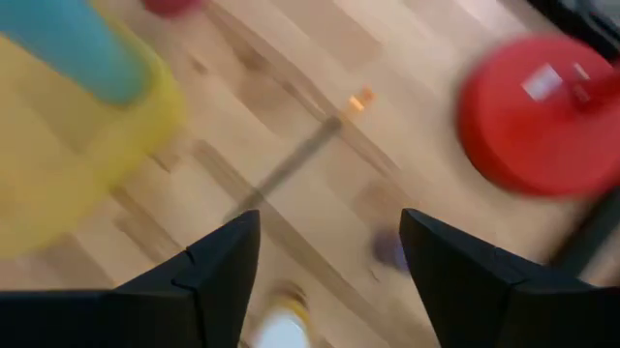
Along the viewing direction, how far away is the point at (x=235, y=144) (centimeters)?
I'd say 27.0 cm.
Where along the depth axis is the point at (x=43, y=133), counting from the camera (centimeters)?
It's 26.5 cm away.
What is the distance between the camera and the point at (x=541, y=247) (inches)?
About 10.4 in from the camera.
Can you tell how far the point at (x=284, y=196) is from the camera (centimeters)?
I'd say 26.4 cm.
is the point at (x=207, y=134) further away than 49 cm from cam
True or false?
False
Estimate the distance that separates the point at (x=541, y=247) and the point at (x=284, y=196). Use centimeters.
I'd say 22.2 cm.
